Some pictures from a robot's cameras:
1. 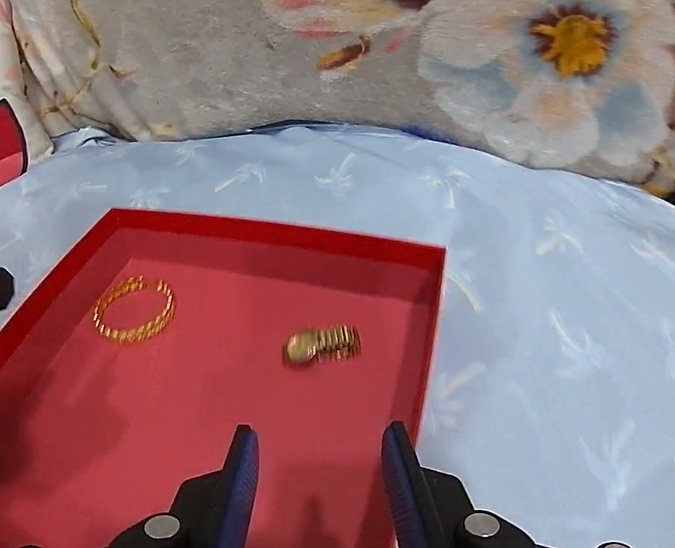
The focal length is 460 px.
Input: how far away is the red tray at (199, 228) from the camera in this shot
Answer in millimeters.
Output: 304 millimeters
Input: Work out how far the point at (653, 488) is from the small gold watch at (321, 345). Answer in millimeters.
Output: 210 millimeters
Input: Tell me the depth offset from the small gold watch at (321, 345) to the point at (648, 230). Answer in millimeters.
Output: 61 millimeters
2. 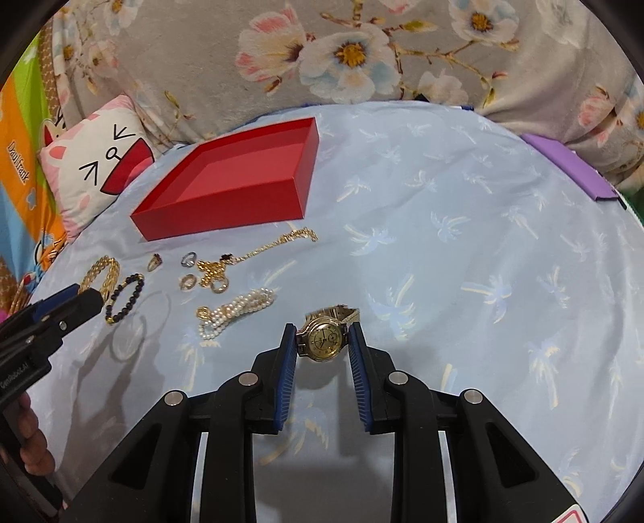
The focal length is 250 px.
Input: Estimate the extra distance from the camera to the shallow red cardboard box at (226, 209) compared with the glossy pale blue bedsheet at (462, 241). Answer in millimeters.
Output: 46 millimeters
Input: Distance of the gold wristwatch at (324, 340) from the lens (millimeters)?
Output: 110 millimeters
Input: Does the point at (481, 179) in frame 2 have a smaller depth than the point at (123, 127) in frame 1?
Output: yep
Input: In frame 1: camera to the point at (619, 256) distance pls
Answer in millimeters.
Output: 298 millimeters
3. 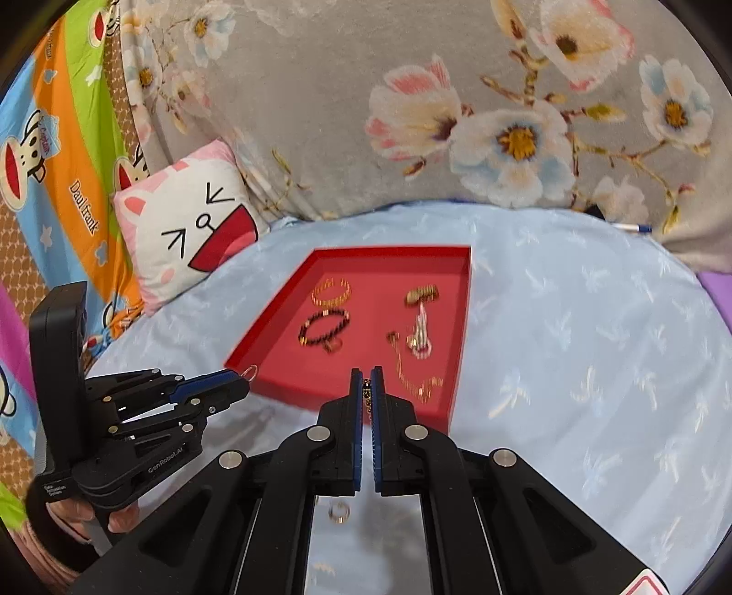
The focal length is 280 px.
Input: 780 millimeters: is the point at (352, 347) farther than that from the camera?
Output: nope
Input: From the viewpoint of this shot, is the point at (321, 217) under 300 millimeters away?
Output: nope
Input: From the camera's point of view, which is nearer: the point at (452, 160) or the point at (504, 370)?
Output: the point at (504, 370)
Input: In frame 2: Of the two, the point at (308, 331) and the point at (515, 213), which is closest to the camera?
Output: the point at (308, 331)
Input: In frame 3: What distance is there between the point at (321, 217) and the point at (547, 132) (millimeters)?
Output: 520 millimeters
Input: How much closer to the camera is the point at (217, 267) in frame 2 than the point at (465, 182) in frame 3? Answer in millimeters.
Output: 229 millimeters
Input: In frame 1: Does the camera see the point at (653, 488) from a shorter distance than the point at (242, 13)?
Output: yep
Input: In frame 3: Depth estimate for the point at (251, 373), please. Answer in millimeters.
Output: 313 millimeters
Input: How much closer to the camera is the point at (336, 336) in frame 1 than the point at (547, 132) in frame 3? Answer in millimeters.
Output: 53 millimeters
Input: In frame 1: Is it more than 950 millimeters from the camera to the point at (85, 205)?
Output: nope
